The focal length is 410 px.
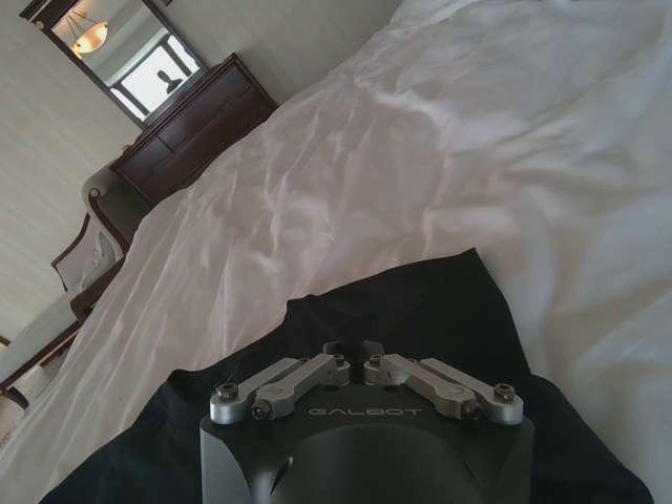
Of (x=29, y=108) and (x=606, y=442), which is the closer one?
(x=606, y=442)

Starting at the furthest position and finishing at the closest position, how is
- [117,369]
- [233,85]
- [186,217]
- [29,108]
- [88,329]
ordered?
[29,108] > [233,85] > [186,217] > [88,329] > [117,369]

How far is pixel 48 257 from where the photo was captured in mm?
3390

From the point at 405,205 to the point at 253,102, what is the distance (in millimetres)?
2546

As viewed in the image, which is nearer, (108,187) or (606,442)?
(606,442)

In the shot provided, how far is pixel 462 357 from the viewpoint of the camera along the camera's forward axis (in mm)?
255

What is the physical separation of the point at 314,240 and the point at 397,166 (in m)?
0.136

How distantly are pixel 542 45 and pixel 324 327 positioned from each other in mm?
398

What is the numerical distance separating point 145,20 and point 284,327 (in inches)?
124.43

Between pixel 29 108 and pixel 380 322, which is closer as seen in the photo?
pixel 380 322

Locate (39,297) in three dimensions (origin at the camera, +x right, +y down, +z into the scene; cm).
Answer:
(-252.2, 36.3, 352.2)

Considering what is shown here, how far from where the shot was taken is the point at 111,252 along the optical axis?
9.227 ft

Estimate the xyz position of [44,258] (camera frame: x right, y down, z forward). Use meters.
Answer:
(-2.381, 0.025, 3.387)

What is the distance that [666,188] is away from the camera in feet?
0.801

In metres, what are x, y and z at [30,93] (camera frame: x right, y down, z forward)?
(-2.114, -1.142, 2.868)

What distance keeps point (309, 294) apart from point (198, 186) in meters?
0.973

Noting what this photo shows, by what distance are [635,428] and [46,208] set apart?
12.772 feet

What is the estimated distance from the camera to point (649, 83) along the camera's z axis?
30.3 centimetres

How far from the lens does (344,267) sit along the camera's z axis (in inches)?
16.68

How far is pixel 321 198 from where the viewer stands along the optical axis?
1.787 feet

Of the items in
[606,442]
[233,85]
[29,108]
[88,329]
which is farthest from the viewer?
[29,108]

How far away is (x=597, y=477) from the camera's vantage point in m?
0.171

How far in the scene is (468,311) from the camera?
275 mm
